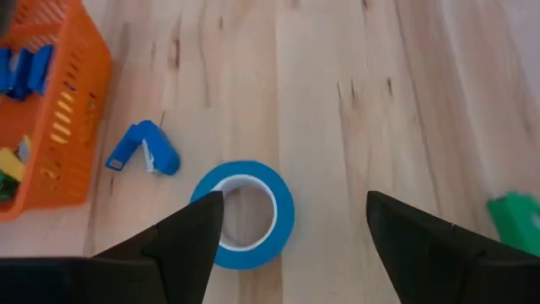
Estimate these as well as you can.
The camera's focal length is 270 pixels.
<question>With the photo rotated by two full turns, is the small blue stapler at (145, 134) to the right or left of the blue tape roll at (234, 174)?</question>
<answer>Left</answer>
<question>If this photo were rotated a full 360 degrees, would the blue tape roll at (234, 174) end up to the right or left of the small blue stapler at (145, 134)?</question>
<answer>Right</answer>
